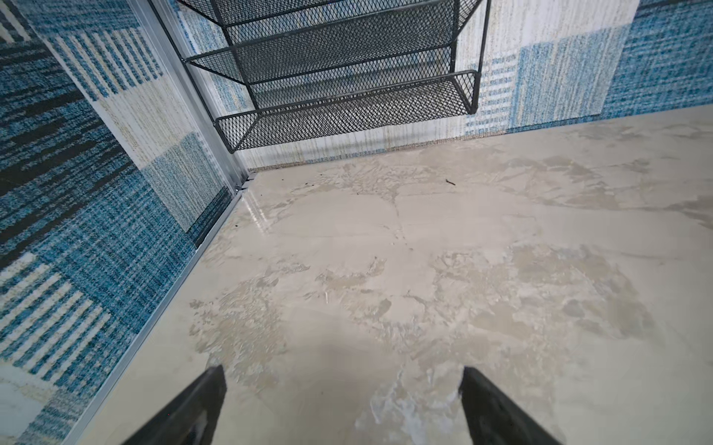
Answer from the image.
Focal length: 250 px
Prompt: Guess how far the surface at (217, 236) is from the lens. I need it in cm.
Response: About 35.7 cm

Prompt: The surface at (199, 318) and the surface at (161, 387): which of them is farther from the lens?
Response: The surface at (199, 318)

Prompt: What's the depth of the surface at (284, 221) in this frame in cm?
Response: About 34.7 cm

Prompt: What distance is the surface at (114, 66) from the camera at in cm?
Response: About 32.2 cm

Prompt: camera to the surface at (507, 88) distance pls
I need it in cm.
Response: About 38.5 cm

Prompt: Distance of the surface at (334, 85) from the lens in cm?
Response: About 40.5 cm

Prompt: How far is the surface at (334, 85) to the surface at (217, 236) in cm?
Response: About 28.4 cm

